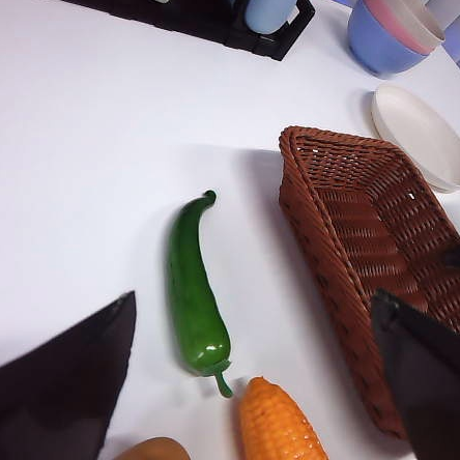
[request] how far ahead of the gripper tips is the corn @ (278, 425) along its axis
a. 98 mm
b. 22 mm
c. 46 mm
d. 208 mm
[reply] a.
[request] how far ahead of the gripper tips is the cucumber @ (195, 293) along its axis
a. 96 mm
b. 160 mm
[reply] b.
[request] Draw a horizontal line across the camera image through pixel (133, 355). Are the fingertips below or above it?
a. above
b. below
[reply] a.
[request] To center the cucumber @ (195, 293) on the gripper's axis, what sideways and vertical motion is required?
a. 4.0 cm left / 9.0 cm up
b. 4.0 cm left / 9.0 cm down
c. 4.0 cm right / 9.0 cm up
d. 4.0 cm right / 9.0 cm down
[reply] b.
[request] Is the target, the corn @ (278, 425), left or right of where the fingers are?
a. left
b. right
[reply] b.
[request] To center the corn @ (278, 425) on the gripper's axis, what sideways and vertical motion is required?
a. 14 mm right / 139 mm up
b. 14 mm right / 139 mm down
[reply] b.
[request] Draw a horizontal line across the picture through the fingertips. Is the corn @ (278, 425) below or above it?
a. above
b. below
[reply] b.
